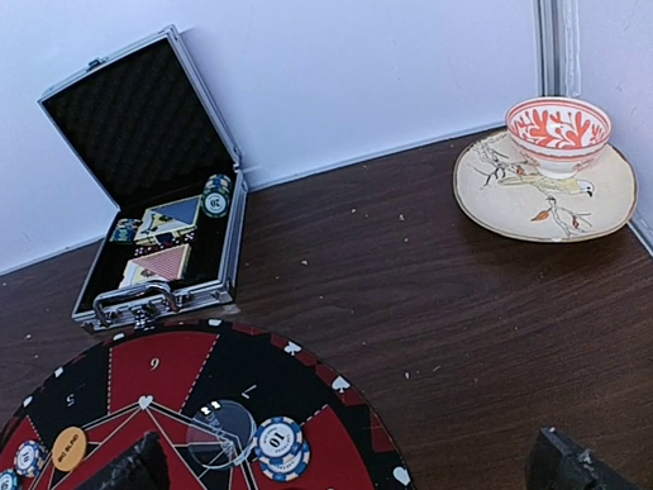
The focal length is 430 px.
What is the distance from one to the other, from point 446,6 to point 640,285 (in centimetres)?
37.8

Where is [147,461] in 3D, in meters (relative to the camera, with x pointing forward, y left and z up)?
(0.085, 0.042, -0.050)

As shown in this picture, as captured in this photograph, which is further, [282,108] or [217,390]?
[282,108]

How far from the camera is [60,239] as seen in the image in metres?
0.644

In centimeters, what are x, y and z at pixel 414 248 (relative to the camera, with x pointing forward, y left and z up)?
(41.4, -8.6, -0.4)

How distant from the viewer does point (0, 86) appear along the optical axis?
46.3 cm

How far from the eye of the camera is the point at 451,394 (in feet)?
0.971

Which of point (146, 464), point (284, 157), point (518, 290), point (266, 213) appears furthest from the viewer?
point (284, 157)

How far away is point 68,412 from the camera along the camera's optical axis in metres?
0.376

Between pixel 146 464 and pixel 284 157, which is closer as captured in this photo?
pixel 146 464

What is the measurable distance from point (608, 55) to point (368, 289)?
374 millimetres

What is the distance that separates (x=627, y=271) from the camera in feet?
1.033

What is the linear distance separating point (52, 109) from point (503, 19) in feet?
1.909

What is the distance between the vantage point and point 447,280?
14.75 inches

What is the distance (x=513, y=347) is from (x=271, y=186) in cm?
37.9

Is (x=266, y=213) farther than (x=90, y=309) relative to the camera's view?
Yes

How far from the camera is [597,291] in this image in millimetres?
313

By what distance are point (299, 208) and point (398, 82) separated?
0.203 metres

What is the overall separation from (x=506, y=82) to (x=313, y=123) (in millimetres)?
268

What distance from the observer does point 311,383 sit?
1.100 feet

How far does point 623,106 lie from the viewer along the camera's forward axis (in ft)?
1.252

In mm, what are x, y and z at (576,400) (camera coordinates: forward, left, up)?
(257, -177, -113)

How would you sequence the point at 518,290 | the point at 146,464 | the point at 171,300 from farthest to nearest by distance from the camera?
the point at 171,300 > the point at 518,290 > the point at 146,464
